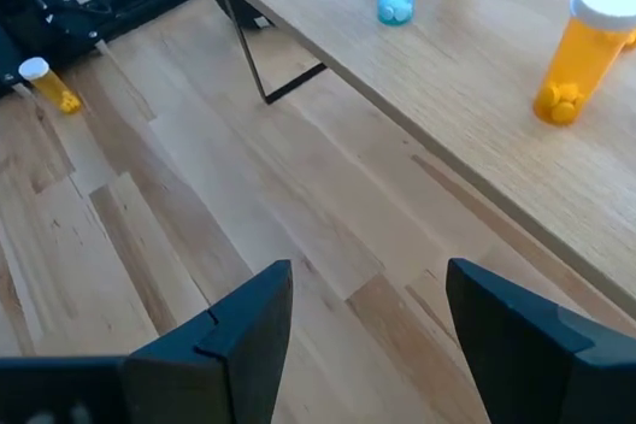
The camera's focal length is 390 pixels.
Prompt: If a second camera were placed far out along the first camera's view direction, facing back at it, which object would it see as more distant, the teal-blue medicine bottle near x=401, y=12 or the yellow medicine bottle near x=611, y=12?
Response: The yellow medicine bottle.

Prompt: Which would a lidar pulse from the camera bounce back from sooner: the yellow medicine bottle near x=611, y=12 or the teal-blue medicine bottle near x=401, y=12?
Response: The yellow medicine bottle.

Prompt: If a robot told to pick up whichever of the yellow medicine bottle near x=611, y=12 or the teal-blue medicine bottle near x=401, y=12 is on the left grabbed the wrong one, which did it grab?
Response: The yellow medicine bottle.

